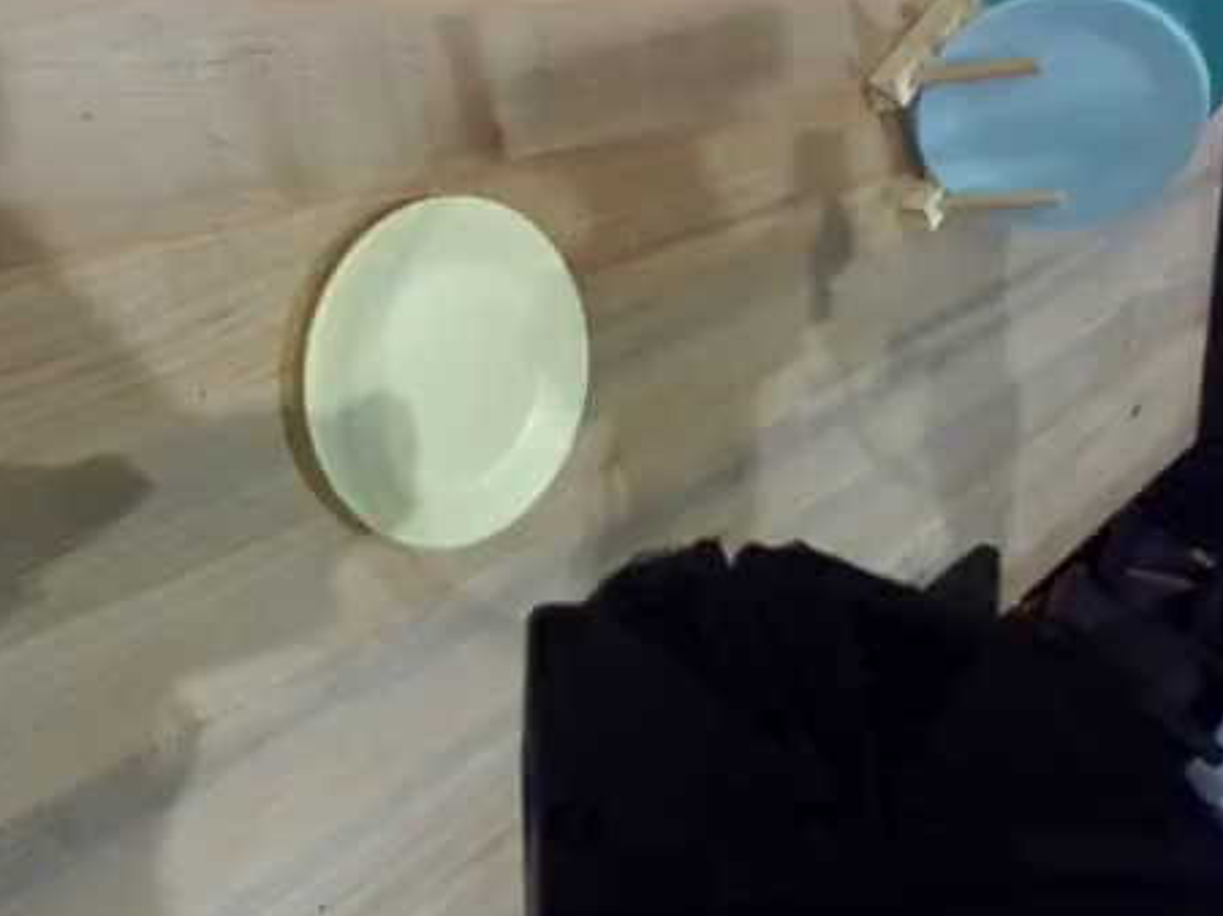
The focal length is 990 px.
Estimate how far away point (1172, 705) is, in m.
0.47
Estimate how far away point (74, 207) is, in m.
0.25
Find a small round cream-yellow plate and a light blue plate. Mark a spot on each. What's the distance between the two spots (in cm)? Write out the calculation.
Small round cream-yellow plate: at (447, 335), depth ≈ 32.3 cm
Light blue plate: at (1083, 129), depth ≈ 43.7 cm
Difference in the image plane ≈ 29.6 cm
Depth difference = 43.7 - 32.3 = 11.4 cm
Straight-line distance = √(difference in the image plane² + depth difference²) = √(29.6² + 11.4²) = 31.7 cm
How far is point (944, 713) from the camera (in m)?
0.14
